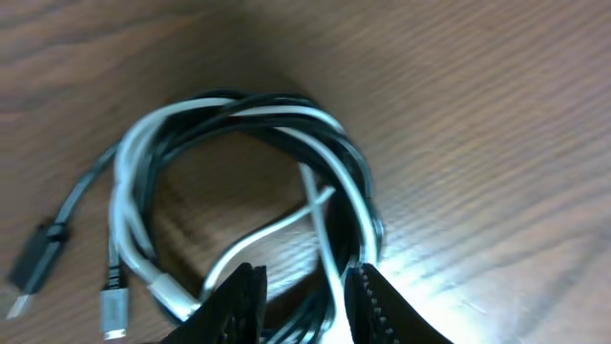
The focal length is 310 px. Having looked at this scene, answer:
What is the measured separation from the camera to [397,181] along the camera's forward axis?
147mm

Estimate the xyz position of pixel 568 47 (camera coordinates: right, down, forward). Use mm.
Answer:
(123, -59, 145)

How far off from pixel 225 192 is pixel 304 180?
0.121 ft

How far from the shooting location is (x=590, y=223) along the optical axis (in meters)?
0.151

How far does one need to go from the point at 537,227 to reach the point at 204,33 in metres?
0.183

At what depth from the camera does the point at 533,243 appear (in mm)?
151

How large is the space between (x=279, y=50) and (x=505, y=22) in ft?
0.349

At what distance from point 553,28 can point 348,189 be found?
0.124 meters

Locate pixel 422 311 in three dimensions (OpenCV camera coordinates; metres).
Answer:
(0.056, 0.068, 0.151)

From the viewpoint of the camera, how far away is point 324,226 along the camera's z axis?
0.473 ft

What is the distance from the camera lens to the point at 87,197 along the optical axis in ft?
0.468

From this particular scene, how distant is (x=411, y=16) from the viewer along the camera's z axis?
142mm

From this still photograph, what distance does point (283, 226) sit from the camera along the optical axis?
0.480ft

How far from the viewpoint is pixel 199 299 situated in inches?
5.78

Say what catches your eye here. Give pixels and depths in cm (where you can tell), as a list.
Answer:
- black plug (34,262): 13.7 cm
- black cable (242,100)
- silver-tipped plug (113,312): 14.1 cm
- white cable (126,200)
- cables (247,191)
- worktop (496,105): 14.6 cm

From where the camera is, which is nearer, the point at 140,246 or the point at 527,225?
the point at 140,246
